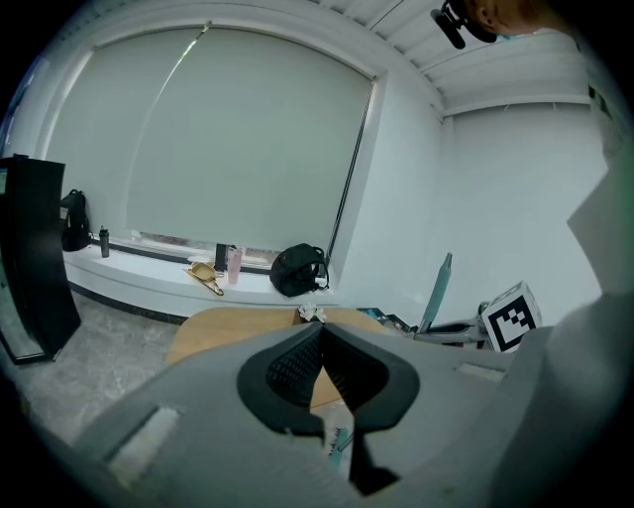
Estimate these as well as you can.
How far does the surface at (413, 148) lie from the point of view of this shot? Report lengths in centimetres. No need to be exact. ~111 cm
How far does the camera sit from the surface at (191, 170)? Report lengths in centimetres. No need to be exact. ~77 cm
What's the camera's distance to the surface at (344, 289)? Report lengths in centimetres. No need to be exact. ~123 cm
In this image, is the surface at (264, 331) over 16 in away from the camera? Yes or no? yes
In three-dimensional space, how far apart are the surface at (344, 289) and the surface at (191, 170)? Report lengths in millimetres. ~1468 mm
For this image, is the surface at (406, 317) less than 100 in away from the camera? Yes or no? yes
